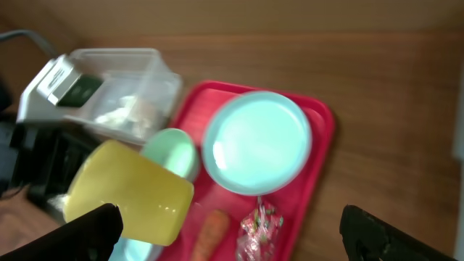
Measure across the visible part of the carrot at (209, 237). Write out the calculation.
True span: about 3.3 cm
Edges: (199, 232), (219, 242)
Span in pixels = sqrt((219 - 199)^2 + (242 - 232)^2) = 22 px
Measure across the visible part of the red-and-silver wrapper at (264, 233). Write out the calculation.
True span: about 5.4 cm
Edges: (240, 226), (277, 237)
Span in pixels = sqrt((277 - 240)^2 + (237 - 226)^2) = 39 px
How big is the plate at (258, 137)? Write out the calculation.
True span: about 18.3 cm
Edges: (228, 189), (286, 97)
Span in pixels = sqrt((286 - 228)^2 + (189 - 97)^2) = 109 px
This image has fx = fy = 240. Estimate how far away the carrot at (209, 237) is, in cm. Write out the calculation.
Distance from the camera = focal length * true span / span in pixels = 240 * 3.3 / 22 = 36.0 cm
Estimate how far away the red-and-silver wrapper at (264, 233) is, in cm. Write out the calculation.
Distance from the camera = focal length * true span / span in pixels = 240 * 5.4 / 39 = 33.2 cm
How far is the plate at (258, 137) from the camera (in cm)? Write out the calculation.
Distance from the camera = focal length * true span / span in pixels = 240 * 18.3 / 109 = 40.3 cm
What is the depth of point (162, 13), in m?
0.59
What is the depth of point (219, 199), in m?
0.40
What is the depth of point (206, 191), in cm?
41.2
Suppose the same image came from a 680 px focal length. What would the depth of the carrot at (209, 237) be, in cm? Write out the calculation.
Distance from the camera = focal length * true span / span in pixels = 680 * 3.3 / 22 = 102.0 cm
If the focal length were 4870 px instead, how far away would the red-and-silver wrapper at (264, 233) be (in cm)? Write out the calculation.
Distance from the camera = focal length * true span / span in pixels = 4870 * 5.4 / 39 = 674.3 cm
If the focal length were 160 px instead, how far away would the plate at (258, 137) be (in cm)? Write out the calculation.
Distance from the camera = focal length * true span / span in pixels = 160 * 18.3 / 109 = 26.9 cm
